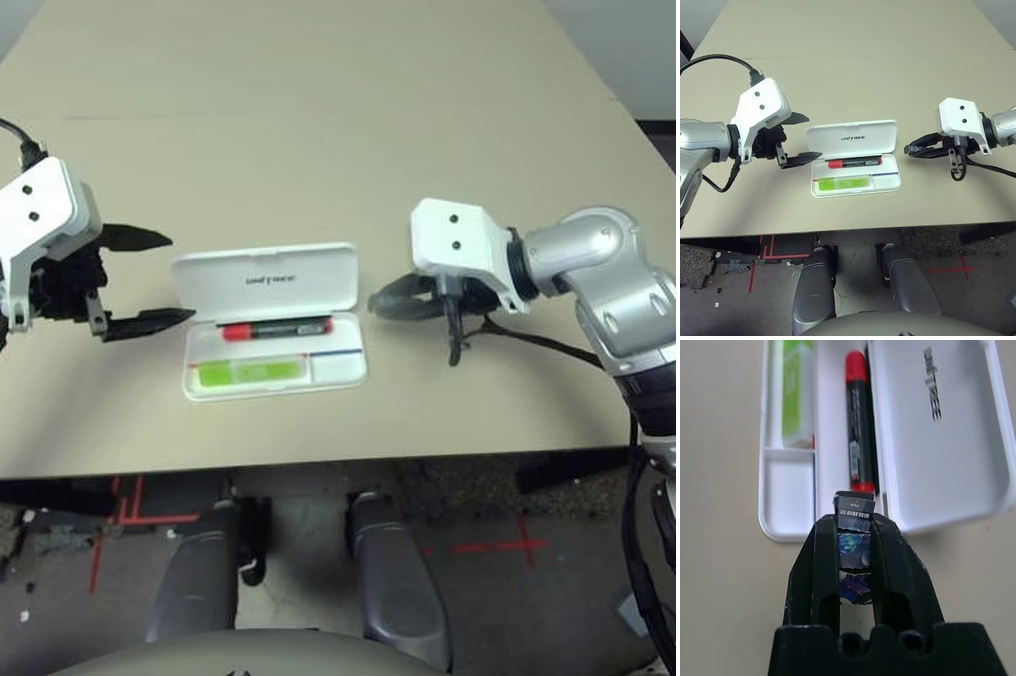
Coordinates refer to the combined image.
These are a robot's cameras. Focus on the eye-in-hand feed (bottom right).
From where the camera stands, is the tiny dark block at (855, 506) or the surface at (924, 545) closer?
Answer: The tiny dark block at (855, 506).
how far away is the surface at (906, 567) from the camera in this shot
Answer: Around 8.9 cm.
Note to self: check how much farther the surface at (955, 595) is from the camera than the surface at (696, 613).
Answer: Around 4.6 cm.
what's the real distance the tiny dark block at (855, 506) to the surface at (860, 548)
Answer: Around 1.7 cm.
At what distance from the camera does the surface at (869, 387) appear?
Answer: Around 22.6 cm.
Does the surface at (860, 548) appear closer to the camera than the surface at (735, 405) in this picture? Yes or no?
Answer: Yes.
